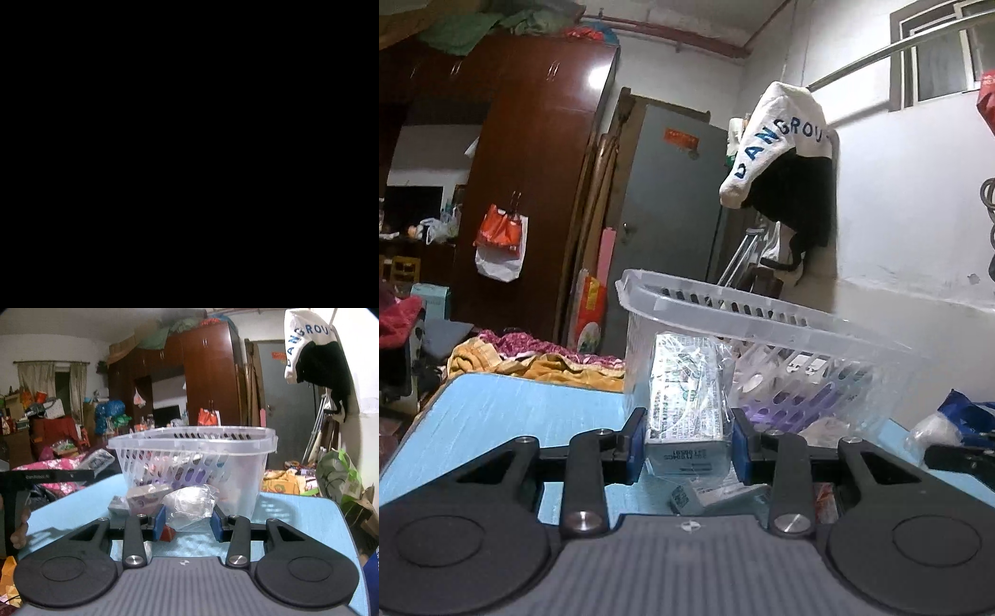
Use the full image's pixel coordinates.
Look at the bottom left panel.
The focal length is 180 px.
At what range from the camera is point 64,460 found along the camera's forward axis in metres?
1.458

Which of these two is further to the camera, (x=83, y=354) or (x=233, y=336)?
(x=83, y=354)

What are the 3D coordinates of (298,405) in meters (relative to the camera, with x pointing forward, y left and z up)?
(2.047, -1.571, 0.864)

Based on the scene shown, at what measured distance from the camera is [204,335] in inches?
81.98

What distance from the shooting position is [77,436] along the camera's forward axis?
115.63 inches

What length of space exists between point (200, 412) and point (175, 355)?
1.052 meters

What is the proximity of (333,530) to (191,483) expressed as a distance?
9.23 inches

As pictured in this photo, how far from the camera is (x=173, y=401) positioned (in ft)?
10.581

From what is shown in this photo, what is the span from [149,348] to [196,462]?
320.6 cm

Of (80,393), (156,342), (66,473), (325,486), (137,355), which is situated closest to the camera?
(66,473)

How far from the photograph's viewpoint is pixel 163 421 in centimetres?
312.9

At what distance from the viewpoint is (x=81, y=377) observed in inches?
119.84

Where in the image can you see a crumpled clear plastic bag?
[190, 505]

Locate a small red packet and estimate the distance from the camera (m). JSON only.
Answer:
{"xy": [167, 534], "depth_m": 0.220}

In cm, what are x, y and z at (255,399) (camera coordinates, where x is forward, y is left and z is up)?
(238.5, -101.2, 100.1)

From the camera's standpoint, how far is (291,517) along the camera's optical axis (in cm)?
24.3

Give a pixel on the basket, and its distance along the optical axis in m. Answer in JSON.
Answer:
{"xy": [194, 440], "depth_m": 0.208}

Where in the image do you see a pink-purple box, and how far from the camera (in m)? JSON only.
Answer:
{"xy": [144, 500], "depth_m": 0.221}

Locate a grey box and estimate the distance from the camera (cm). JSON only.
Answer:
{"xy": [117, 507], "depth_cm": 27.2}

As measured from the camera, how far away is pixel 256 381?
2354 mm

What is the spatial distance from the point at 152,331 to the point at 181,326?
0.647 meters

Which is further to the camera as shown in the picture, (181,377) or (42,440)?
(181,377)

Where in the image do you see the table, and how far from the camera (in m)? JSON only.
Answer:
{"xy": [296, 509], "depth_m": 0.263}
